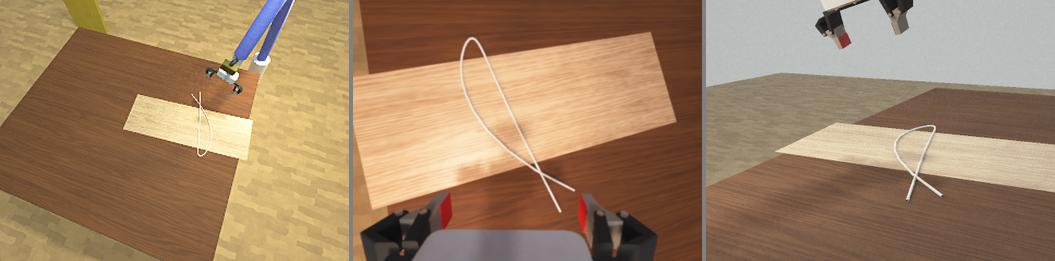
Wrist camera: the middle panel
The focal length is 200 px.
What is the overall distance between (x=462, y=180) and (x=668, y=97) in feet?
1.457

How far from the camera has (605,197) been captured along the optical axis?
36.5 centimetres

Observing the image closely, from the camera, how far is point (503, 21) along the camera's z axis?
36.0cm

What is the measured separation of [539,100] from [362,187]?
0.949 meters

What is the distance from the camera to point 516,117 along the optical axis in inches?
13.63

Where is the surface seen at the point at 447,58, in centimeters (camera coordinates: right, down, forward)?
(-13.5, -12.0, 33.3)

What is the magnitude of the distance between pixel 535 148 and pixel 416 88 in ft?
0.716

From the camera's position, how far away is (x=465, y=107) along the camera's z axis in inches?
13.03

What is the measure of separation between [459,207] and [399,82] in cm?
22.1

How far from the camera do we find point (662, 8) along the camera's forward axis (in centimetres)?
43.7

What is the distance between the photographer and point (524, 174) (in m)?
0.339

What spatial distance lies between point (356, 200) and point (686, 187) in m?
1.177

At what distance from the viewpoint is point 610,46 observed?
0.399 metres

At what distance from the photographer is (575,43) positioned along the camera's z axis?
38.4cm

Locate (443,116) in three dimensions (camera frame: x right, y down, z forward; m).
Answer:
(-0.136, -0.022, 0.323)

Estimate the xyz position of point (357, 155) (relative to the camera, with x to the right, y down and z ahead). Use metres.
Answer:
(-0.750, 0.109, 0.874)

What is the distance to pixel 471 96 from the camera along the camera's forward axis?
335 mm
